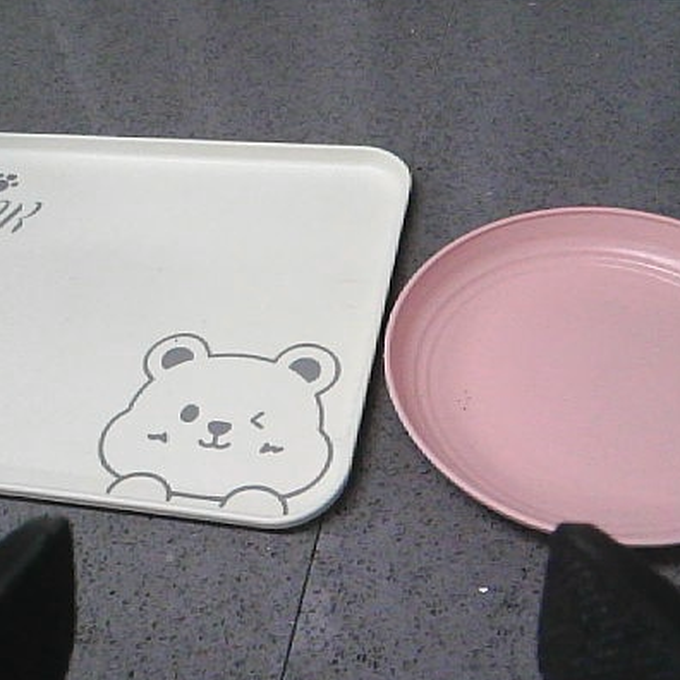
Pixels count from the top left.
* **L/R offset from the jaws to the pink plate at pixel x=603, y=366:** Right by 14 centimetres.
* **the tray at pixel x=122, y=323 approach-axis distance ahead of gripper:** 34 centimetres.
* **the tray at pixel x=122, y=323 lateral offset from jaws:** Left by 10 centimetres.
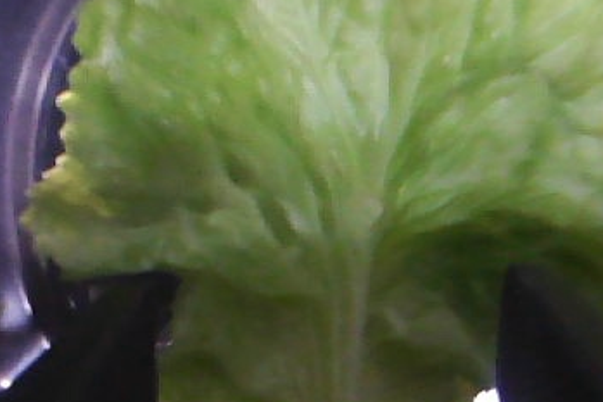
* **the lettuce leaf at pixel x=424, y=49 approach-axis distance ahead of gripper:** 1 centimetre.
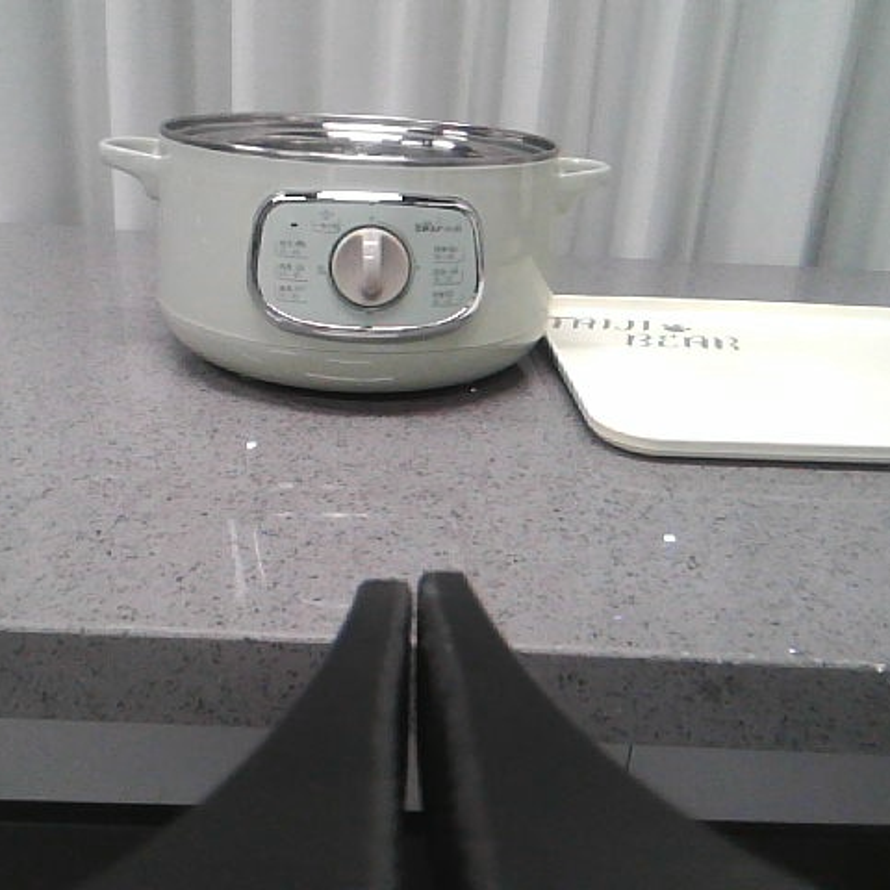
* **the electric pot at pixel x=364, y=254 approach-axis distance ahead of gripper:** 34 centimetres.
